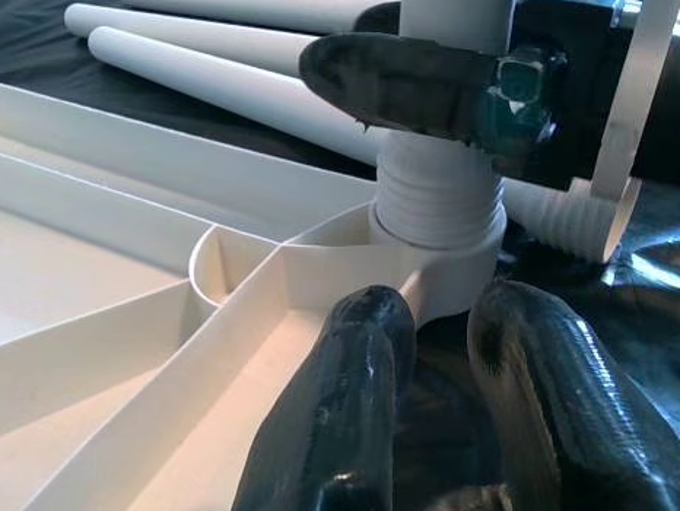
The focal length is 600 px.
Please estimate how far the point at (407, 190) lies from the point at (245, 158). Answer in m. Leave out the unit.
0.083
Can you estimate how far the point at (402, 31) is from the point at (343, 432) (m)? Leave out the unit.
0.142
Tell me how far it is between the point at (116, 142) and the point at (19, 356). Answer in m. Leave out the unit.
0.142
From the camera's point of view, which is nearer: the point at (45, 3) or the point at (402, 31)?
point at (402, 31)
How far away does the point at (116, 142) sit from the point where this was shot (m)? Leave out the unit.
0.296
